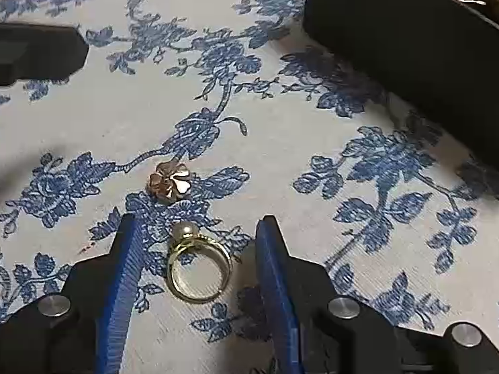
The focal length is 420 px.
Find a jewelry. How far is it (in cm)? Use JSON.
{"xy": [187, 238], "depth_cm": 13.4}
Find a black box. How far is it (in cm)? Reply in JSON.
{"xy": [422, 43], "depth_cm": 13.9}
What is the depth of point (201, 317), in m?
0.118
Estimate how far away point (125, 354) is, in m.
0.111
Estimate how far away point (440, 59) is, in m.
0.136
